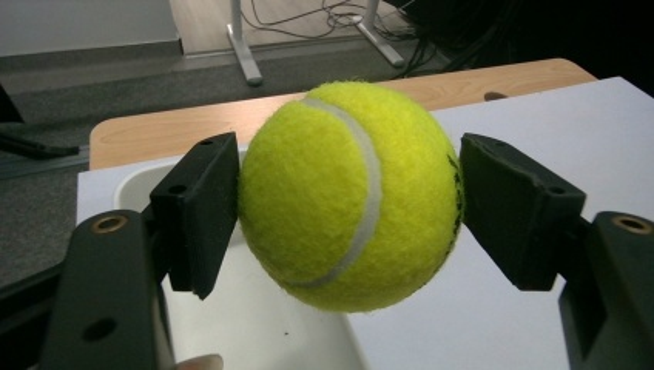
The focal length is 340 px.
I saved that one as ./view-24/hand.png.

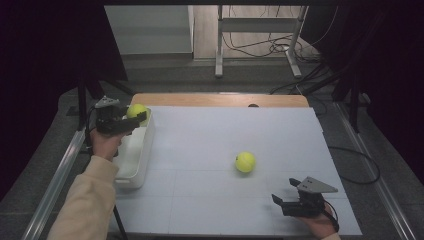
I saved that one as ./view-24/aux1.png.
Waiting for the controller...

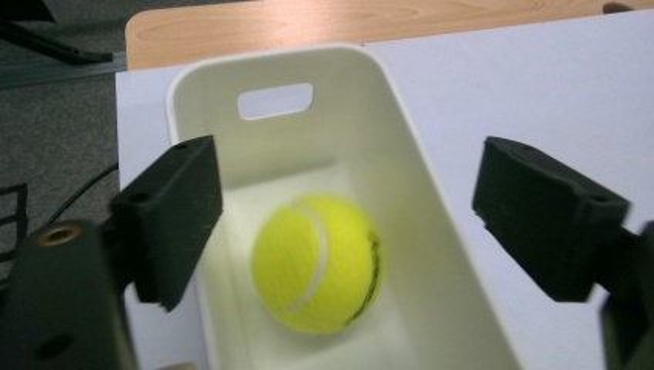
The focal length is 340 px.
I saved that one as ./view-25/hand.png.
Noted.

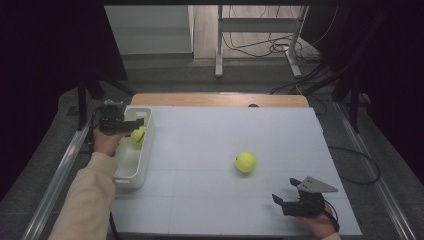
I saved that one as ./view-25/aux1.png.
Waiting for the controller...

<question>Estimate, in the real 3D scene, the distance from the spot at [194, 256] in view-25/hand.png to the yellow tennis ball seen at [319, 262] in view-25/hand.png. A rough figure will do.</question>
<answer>about 0.07 m</answer>
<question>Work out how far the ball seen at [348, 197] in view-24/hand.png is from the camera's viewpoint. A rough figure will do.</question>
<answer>about 0.08 m</answer>
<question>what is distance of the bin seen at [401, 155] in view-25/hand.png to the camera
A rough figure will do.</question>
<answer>about 0.15 m</answer>
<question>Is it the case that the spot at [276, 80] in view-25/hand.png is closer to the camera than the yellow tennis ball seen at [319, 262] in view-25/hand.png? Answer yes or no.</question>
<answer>no</answer>
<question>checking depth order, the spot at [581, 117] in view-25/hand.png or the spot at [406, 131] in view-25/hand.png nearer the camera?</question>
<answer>the spot at [406, 131] in view-25/hand.png</answer>
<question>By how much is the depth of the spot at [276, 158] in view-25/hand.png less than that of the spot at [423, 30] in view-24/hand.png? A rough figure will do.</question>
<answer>1.82 m</answer>
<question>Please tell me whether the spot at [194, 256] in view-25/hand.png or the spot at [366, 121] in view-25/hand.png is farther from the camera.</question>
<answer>the spot at [366, 121] in view-25/hand.png</answer>
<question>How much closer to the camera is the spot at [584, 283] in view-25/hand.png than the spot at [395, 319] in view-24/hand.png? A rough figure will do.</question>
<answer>0.18 m</answer>
